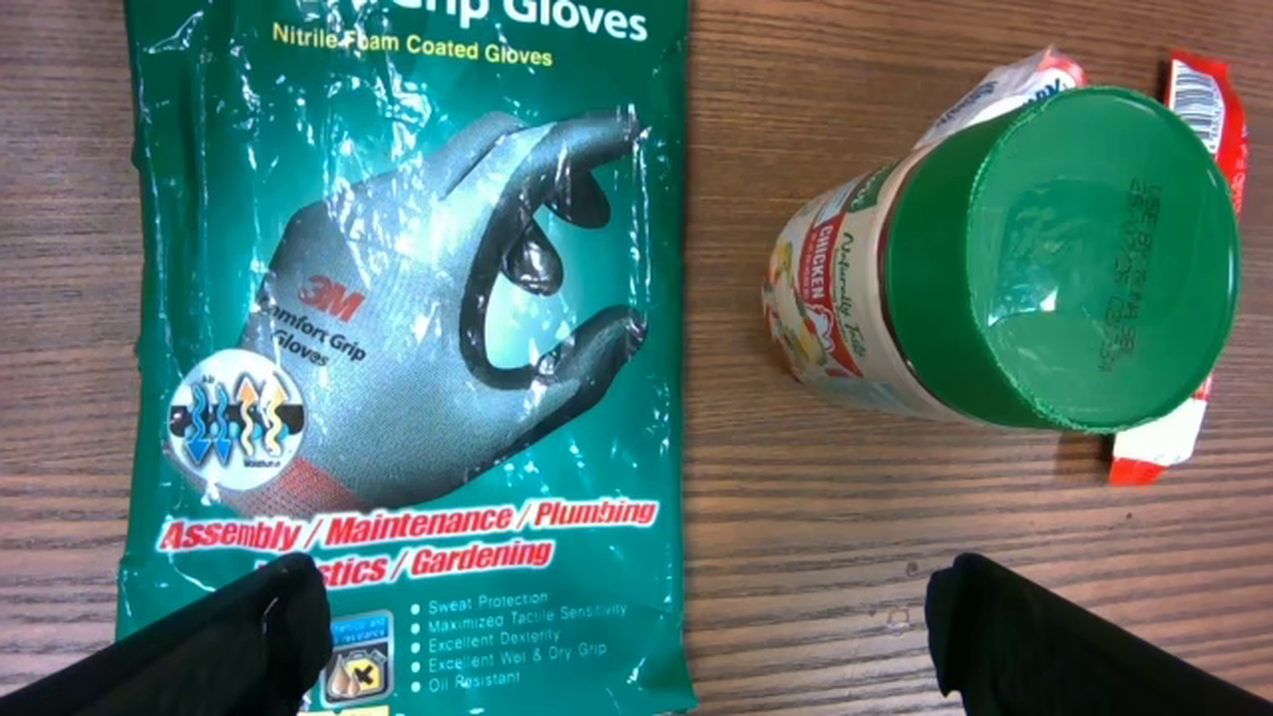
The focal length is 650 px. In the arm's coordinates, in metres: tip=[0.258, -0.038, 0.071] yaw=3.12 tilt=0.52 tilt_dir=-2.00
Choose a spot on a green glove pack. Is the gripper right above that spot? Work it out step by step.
Green glove pack: at (408, 158)
Spot straight below the gripper: (570, 495)
Offset right in the image ≈ -0.041 m
Offset up in the image ≈ 0.082 m
Image right, in the arm's axes = (cos(yaw), sin(yaw)) = (cos(3.12), sin(3.12)) = (-1.000, 0.022)
Image up, in the arm's axes = (-sin(yaw), cos(yaw)) = (-0.022, -1.000)
Move = offset right × image right + offset up × image up = -0.041 × (-1.000, 0.022) + 0.082 × (-0.022, -1.000) = (0.039, -0.083) m
New position = tip + move = (0.258, -0.038) + (0.039, -0.083) = (0.297, -0.121) m
Length of the move = √(0.039² + (-0.083)²) = 0.092 m
Lined up (within 0.02 m)? 0.092 ≥ 0.02, so no
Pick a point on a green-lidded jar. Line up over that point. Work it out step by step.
Green-lidded jar: at (1001, 279)
Spot straight below the gripper: (570, 495)
Offset right in the image ≈ 0.069 m
Offset up in the image ≈ 0.050 m
Image right, in the arm's axes = (cos(yaw), sin(yaw)) = (cos(3.12), sin(3.12)) = (-1.000, 0.022)
Image up, in the arm's axes = (-sin(yaw), cos(yaw)) = (-0.022, -1.000)
Move = offset right × image right + offset up × image up = 0.069 × (-1.000, 0.022) + 0.050 × (-0.022, -1.000) = (-0.070, -0.048) m
New position = tip + move = (0.258, -0.038) + (-0.070, -0.048) = (0.188, -0.086) m
Length of the move = √((-0.070)² + (-0.048)²) = 0.085 m
Lined up to begin with (within 0.02 m)? 0.085 ≥ 0.02, so no
